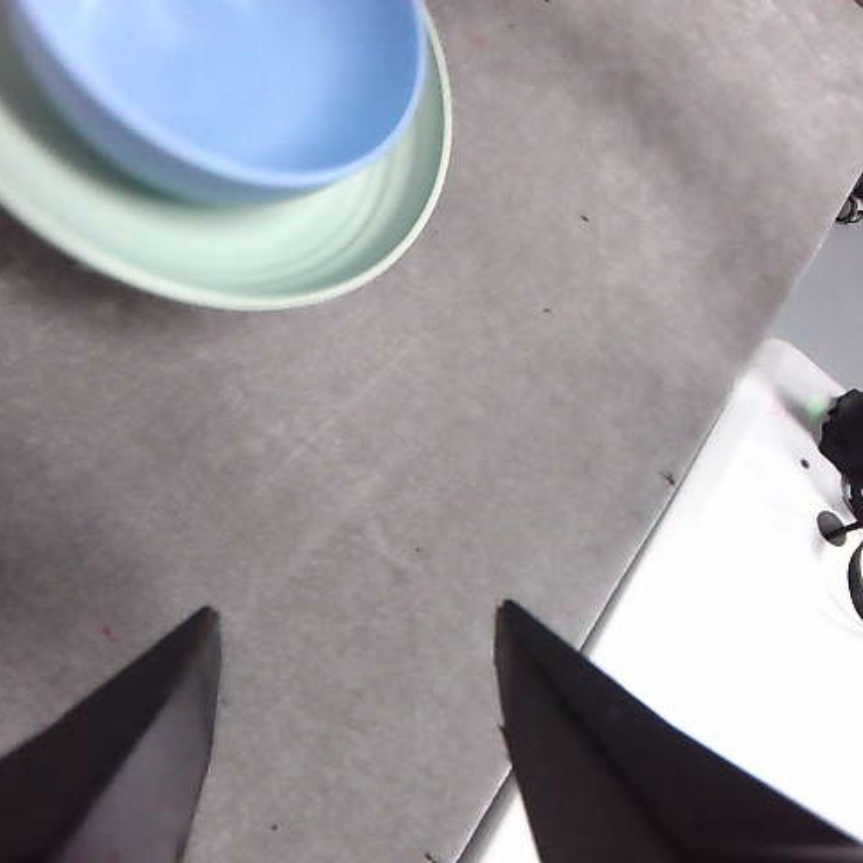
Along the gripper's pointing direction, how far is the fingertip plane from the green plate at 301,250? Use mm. 260 mm from the fingertips.
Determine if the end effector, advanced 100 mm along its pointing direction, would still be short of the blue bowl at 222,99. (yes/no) Yes.
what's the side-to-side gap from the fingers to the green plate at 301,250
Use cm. 2.7 cm to the left or so.
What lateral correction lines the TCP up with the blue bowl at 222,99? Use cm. About 6.1 cm to the left, I think.
